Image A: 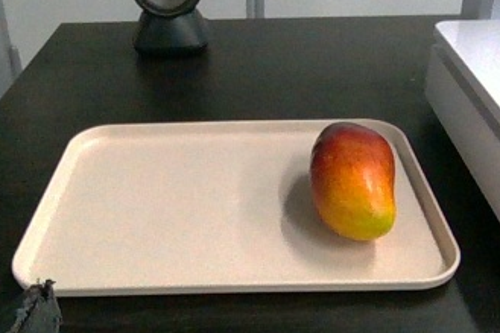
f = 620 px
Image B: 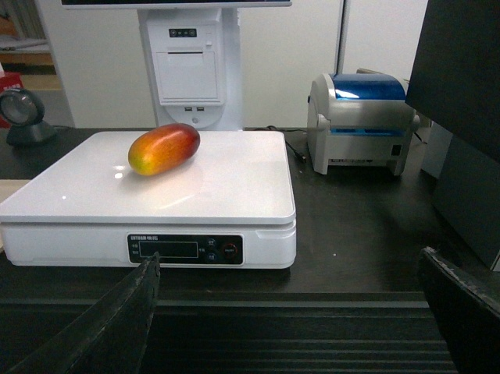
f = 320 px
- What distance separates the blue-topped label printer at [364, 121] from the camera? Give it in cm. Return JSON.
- {"value_cm": 57.1}
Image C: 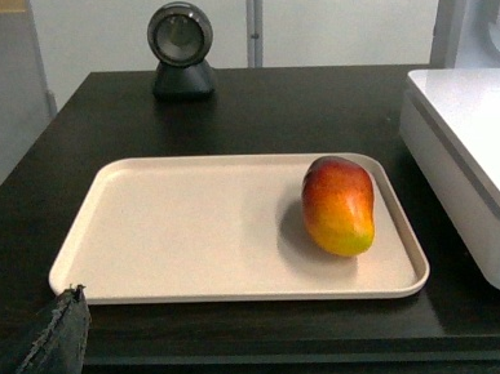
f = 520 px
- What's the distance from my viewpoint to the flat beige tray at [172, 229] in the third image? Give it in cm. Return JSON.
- {"value_cm": 49.0}
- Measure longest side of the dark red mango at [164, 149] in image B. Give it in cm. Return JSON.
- {"value_cm": 10.7}
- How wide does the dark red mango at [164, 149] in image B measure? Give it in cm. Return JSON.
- {"value_cm": 5.8}
